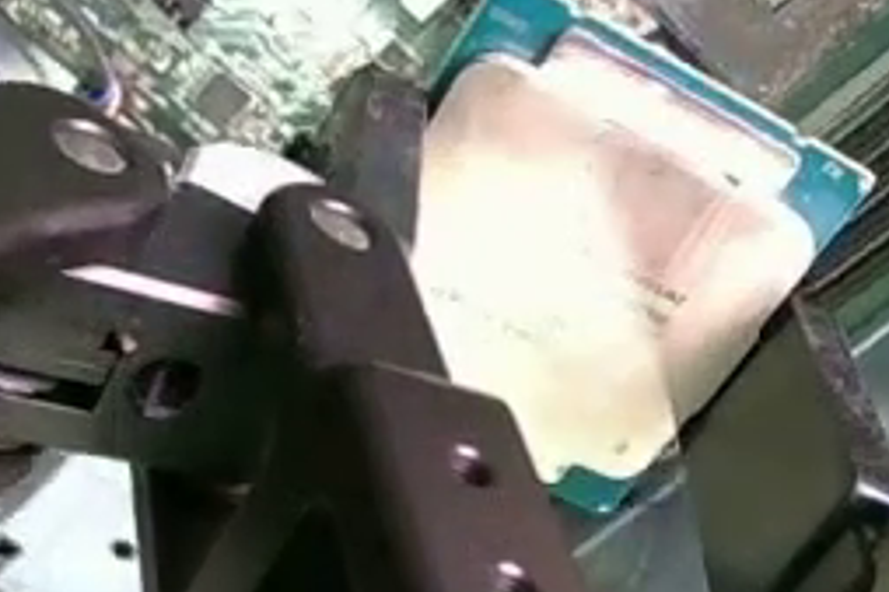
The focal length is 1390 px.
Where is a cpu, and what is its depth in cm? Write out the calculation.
Pixel: (603, 285)
Opposite edges: (422, 150), (746, 352)
Size in the image = sqrt((746 - 422)**2 + (352 - 150)**2) = 382 px
True size ~ 4.3 cm
Distance = focal length * true size / size in the image = 1390 * 4.3 / 382 = 15.6 cm
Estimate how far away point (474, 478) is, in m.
0.091
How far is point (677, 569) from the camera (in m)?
0.373
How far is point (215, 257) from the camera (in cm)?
11.3
